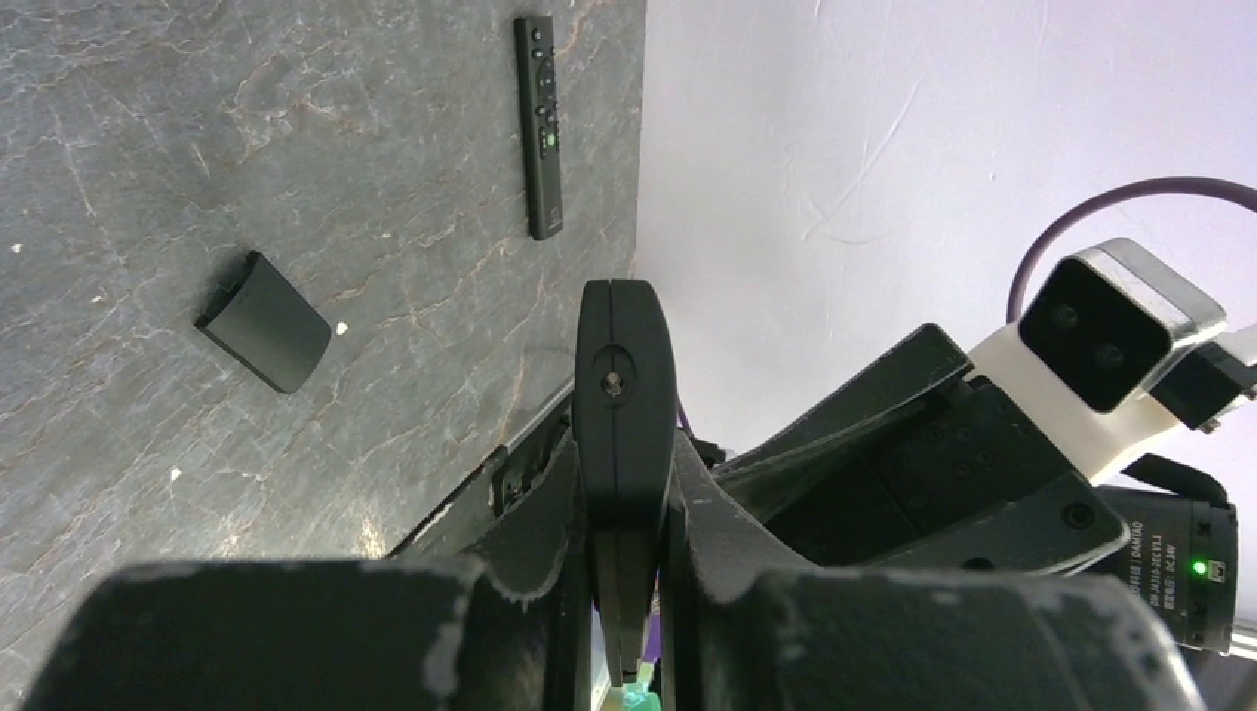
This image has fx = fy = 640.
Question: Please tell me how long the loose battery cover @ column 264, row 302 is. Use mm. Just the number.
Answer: 55

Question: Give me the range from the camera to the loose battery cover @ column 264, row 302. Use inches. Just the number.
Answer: 10.3

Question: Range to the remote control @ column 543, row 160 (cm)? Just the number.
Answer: 46.2

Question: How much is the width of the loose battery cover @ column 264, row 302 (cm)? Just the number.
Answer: 3.8

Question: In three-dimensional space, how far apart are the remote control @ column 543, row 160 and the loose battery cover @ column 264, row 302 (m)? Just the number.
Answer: 0.248

